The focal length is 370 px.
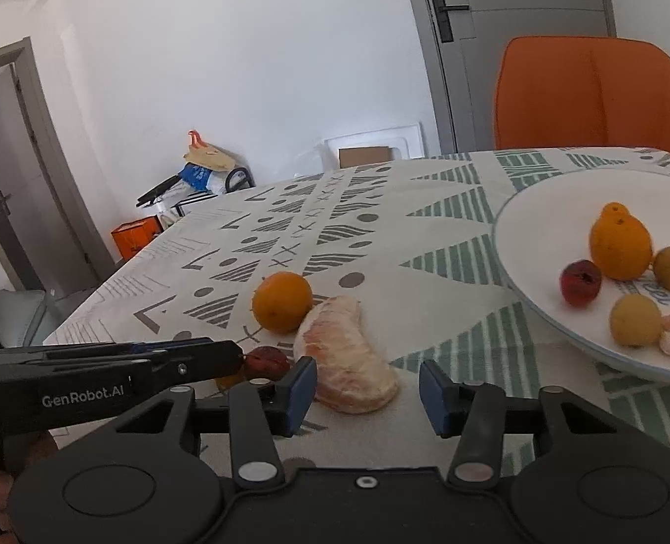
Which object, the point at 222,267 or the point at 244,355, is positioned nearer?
the point at 244,355

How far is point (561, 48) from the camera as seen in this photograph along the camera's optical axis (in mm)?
505

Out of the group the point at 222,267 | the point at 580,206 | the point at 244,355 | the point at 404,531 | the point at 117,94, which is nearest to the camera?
the point at 404,531

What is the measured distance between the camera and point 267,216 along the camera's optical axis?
1.359 ft

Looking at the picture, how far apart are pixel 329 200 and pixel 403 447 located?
300 mm

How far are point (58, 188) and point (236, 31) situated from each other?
1.707 m

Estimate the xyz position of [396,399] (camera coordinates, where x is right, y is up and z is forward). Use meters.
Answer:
(0.028, -0.059, 0.163)

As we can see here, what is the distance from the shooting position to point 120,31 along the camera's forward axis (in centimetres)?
157.2

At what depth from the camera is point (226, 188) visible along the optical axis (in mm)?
1741

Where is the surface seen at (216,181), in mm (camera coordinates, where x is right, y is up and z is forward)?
(-595, 450, 1746)

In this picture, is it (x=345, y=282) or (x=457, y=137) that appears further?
(x=457, y=137)

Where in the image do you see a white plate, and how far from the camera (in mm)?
(519, 228), 198 mm

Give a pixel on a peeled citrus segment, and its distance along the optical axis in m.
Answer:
[344, 359], 0.175 m

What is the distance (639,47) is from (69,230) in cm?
313.5

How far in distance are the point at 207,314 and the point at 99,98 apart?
8.093 ft

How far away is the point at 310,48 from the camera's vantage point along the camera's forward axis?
1452 mm

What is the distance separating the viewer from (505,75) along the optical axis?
0.527 meters

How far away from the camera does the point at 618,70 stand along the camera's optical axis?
466mm

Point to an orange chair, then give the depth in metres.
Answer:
[598,92], 0.506 metres

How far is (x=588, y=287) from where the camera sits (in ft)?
0.502
